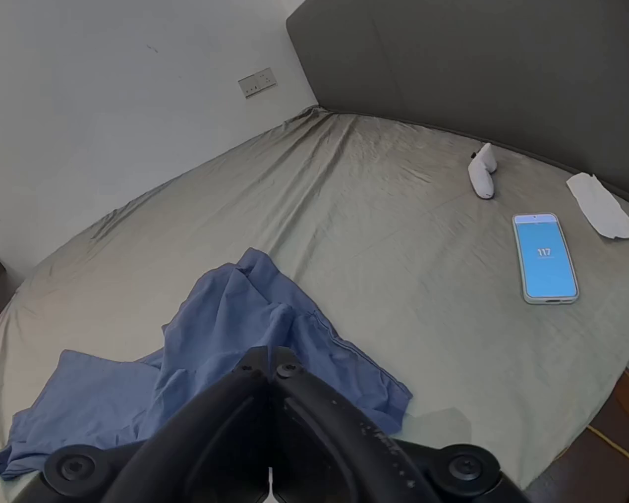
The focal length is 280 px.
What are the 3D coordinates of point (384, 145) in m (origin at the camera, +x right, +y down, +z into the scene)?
(0.190, -0.273, 0.693)

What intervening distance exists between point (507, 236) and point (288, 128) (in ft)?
3.626

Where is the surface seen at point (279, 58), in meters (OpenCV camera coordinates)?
(-0.146, -0.947, 1.158)

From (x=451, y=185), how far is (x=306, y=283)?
0.312m

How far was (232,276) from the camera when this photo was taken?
0.408 meters

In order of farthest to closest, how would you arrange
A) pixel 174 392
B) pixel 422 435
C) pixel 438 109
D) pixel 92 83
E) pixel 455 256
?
pixel 92 83, pixel 438 109, pixel 455 256, pixel 174 392, pixel 422 435

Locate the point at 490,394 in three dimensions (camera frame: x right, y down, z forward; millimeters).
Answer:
(166, 133, 211)

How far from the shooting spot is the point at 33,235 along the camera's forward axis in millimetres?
1081

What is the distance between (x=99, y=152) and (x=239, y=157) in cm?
76.5

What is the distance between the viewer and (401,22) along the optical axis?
49.6 centimetres

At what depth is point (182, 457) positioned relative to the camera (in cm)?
4.8

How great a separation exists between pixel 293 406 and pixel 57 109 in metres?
1.649

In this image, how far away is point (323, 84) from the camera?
1092mm

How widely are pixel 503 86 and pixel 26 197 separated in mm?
2047

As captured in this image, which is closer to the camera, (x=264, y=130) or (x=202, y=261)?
(x=202, y=261)

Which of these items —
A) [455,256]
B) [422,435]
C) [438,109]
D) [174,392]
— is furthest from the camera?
[438,109]

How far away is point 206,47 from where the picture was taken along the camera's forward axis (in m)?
1.018

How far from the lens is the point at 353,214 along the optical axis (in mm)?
504

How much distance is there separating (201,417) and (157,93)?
144.5 cm

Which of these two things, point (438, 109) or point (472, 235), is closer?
point (472, 235)

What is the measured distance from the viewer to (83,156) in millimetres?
1035

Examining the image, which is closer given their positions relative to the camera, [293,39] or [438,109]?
[438,109]

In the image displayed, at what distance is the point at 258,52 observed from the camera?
1112 millimetres
